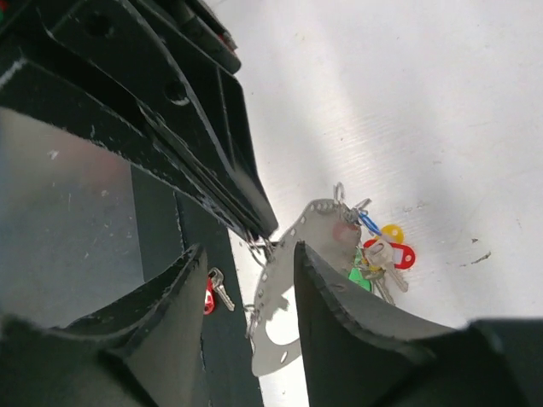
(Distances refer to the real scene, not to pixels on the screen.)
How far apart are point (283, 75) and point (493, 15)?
0.21 metres

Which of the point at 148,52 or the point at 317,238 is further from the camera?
the point at 317,238

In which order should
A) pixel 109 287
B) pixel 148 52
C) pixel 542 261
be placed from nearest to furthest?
pixel 148 52, pixel 542 261, pixel 109 287

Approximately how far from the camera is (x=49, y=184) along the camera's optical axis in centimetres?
55.2

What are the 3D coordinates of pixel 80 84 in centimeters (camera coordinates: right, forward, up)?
(-6.2, 11.6, 3.8)

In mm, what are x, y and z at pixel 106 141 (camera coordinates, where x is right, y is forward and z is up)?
(-61, 133, 23)

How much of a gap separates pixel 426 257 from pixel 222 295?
0.697 feet

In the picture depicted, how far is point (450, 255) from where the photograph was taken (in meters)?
0.33

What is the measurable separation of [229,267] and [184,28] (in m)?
0.30

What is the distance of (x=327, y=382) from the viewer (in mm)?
78

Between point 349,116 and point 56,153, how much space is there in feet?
1.48

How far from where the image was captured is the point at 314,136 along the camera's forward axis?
1.323ft

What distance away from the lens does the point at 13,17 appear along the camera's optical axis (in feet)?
0.31

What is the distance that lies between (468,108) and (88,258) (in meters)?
0.49

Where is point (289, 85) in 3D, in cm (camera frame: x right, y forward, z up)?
(2.1, 42.7, 13.6)

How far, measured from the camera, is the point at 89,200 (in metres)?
0.51

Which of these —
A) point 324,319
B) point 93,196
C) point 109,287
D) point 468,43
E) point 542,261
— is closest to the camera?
point 324,319

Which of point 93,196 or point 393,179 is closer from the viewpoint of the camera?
point 393,179

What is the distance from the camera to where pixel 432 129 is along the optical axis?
360 mm

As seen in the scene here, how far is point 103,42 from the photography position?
0.11 m

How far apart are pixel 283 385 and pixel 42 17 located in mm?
356

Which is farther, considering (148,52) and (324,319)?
(148,52)

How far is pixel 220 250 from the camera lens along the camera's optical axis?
41.9 centimetres
